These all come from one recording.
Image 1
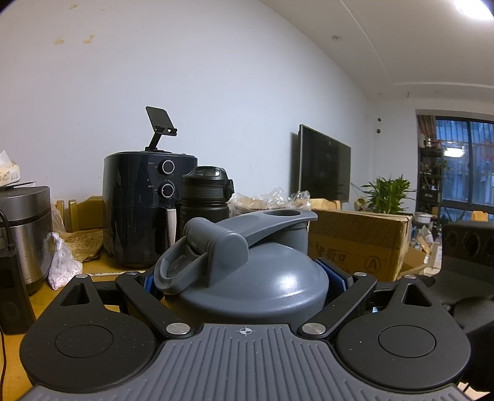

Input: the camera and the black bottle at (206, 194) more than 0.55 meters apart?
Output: Nope.
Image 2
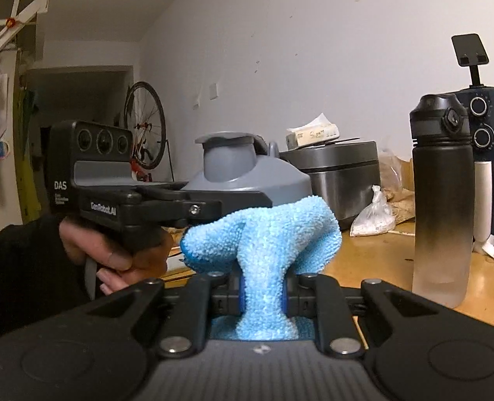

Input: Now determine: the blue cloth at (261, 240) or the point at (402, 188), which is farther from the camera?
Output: The point at (402, 188).
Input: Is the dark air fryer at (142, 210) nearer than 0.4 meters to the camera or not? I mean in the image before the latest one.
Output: Nope.
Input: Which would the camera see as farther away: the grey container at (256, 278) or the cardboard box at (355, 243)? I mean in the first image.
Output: The cardboard box.
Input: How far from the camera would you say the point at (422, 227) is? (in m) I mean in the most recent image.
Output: 0.277 meters.
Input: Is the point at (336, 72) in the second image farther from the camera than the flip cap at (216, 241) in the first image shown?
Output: Yep.
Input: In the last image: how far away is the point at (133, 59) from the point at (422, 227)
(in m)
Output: 3.059 meters.
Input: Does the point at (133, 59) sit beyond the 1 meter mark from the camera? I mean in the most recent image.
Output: Yep.
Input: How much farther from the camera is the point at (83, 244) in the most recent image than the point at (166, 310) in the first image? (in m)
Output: 0.134 meters.
